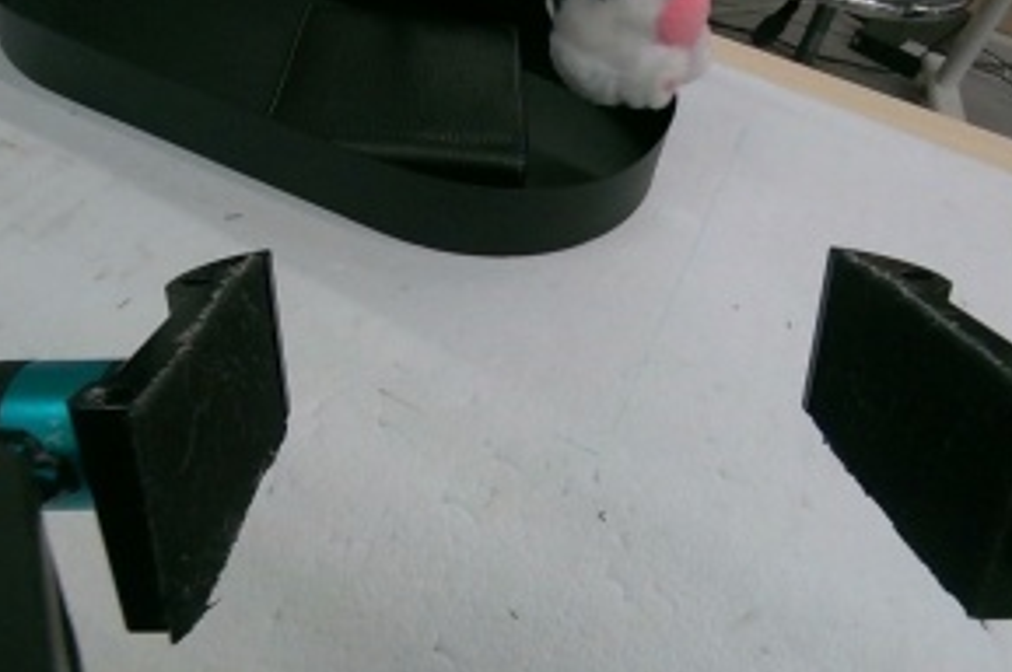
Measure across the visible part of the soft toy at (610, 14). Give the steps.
True size: about 5.5 cm
Edges: (555, 14), (709, 14)
Size in the image = 709 - 555 = 154 px
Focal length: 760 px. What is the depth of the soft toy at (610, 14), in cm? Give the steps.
Depth = focal length * true size / size in the image = 760 * 5.5 / 154 = 27.1 cm
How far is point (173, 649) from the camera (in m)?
0.166
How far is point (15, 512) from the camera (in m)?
0.063
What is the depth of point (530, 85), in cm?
33.9
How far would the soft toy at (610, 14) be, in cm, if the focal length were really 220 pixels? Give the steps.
Depth = focal length * true size / size in the image = 220 * 5.5 / 154 = 7.9 cm
